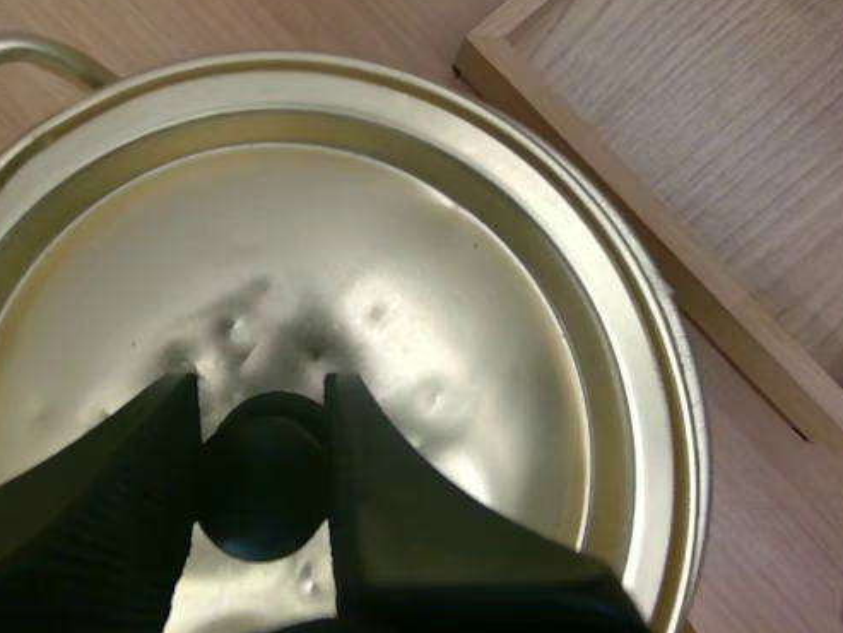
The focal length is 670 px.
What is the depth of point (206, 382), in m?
0.143
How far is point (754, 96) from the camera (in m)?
0.205
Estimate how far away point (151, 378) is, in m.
0.143
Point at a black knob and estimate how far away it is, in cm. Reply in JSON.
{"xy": [264, 485], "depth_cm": 11.5}
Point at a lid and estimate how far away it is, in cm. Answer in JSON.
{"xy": [337, 254], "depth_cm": 14.3}
